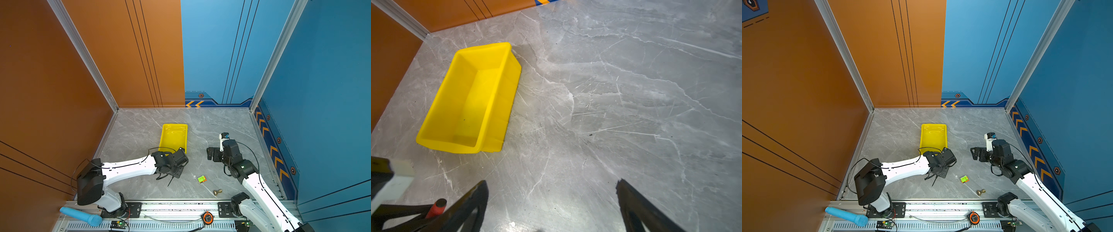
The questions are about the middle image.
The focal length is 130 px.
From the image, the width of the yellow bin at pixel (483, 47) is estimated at 18.4 cm.
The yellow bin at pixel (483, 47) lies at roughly 33.2 cm from the camera.
